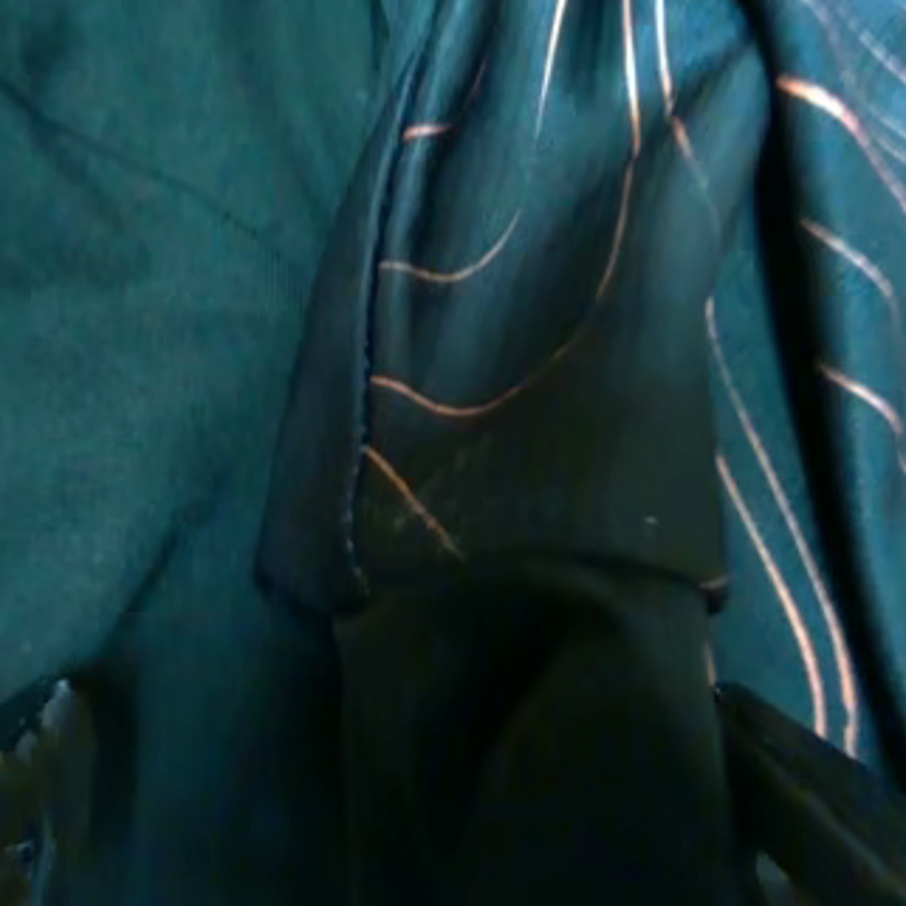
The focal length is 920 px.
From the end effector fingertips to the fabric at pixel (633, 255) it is 5 centimeters.
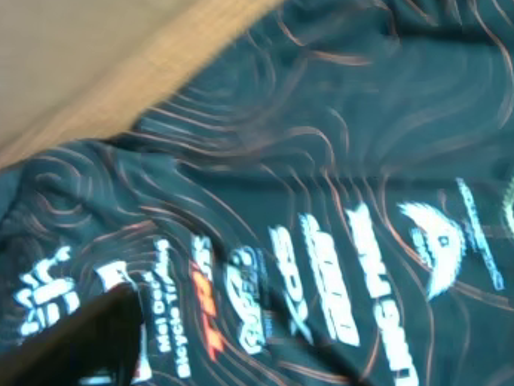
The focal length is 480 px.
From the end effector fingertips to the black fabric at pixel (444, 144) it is 18 centimeters.
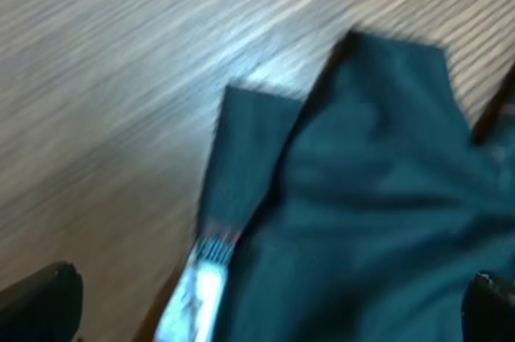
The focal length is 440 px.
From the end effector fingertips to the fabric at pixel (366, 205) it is 8 centimeters.
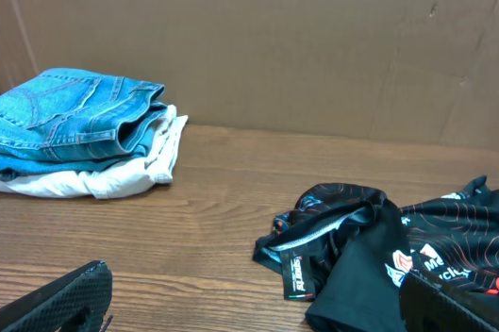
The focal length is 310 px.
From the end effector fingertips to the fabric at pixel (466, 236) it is 35 centimeters.
